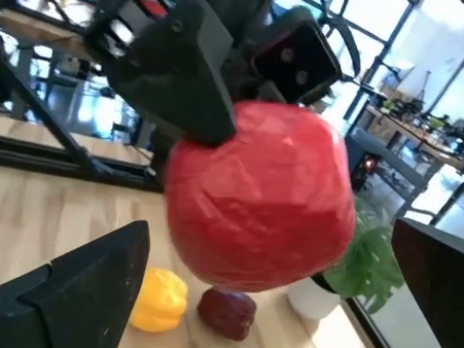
For the fingers to point right at the red fruit at (260, 196), the wrist-cam view says move up.
